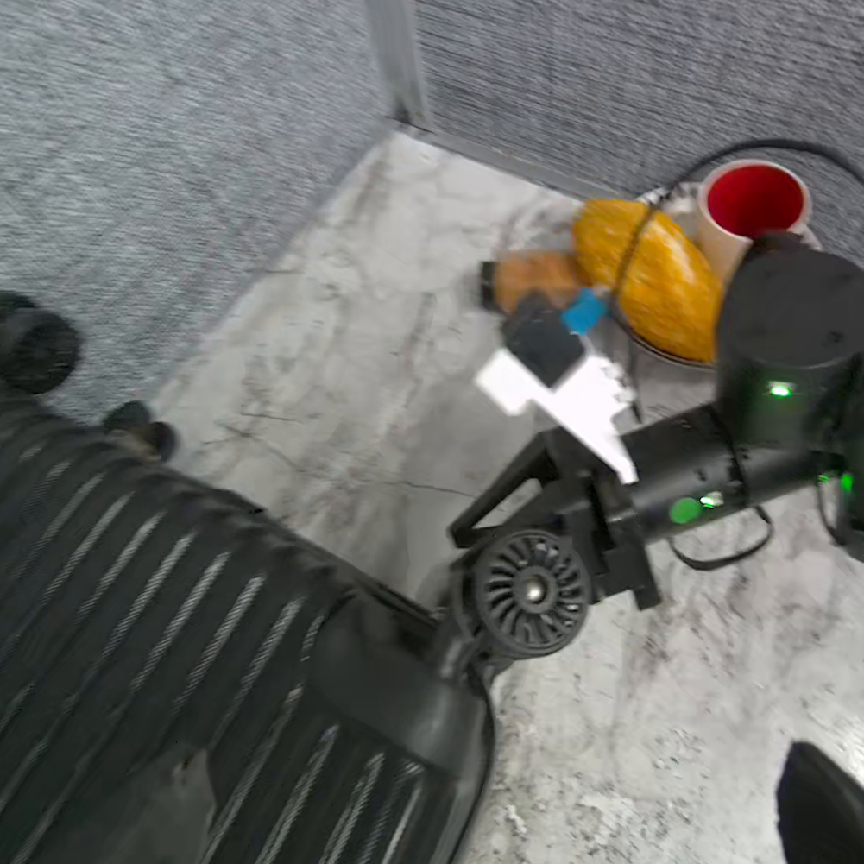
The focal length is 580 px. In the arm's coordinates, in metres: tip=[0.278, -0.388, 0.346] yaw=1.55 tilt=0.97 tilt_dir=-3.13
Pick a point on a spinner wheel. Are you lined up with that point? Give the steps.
Spinner wheel: at (530, 594)
Spot straight below the gripper: (507, 775)
Offset right in the image ≈ 0.014 m
Offset up in the image ≈ 0.060 m
Image right, in the arm's axes = (cos(yaw), sin(yaw)) = (cos(1.55), sin(1.55)) = (0.021, 1.000)
Image up, in the arm's axes = (-sin(yaw), cos(yaw)) = (-1.000, 0.021)
Move = offset right × image right + offset up × image up = 0.014 × (0.021, 1.000) + 0.060 × (-1.000, 0.021) = (-0.060, 0.015) m
Goal = tip + move = (0.278, -0.388) + (-0.060, 0.015) = (0.218, -0.373) m
Distance to move = √((-0.060)² + 0.015²) = 0.062 m
Lined up (within 0.02 m)? 0.062 ≥ 0.02, so no
